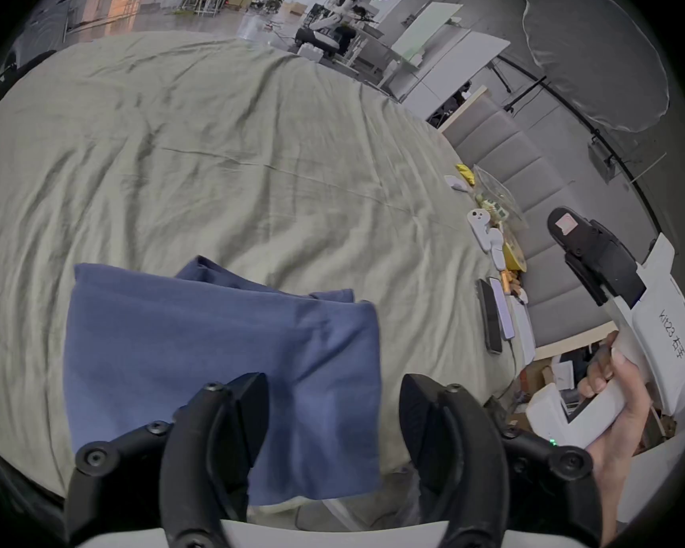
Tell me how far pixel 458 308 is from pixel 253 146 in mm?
412

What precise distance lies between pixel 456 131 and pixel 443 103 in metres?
1.69

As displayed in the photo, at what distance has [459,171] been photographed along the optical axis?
780 millimetres

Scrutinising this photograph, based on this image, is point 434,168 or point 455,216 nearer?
point 455,216

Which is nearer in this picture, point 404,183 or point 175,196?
point 175,196

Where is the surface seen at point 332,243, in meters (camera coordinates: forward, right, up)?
(0.265, -0.012, 0.036)

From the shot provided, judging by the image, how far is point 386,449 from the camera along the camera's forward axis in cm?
19.2

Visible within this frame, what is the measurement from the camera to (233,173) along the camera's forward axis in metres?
0.23

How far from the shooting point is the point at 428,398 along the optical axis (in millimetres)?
82

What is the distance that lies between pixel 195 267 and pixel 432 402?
0.601 ft

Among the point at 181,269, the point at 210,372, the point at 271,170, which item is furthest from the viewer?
the point at 271,170

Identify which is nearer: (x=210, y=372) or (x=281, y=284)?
(x=210, y=372)

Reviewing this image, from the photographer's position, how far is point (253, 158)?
0.25 metres

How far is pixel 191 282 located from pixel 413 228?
35.0cm

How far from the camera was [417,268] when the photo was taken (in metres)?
0.34

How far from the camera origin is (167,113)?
200 mm

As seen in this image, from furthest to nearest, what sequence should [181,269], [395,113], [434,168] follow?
1. [395,113]
2. [434,168]
3. [181,269]

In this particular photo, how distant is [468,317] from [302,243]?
0.33 metres

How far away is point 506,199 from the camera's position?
57.1cm

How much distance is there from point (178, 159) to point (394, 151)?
47.0 centimetres

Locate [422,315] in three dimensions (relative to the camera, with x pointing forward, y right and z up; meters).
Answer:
(0.302, 0.112, -0.057)

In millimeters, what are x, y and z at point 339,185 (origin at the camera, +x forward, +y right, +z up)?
(319, -3, 130)

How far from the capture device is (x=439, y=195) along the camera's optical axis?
53.0 centimetres
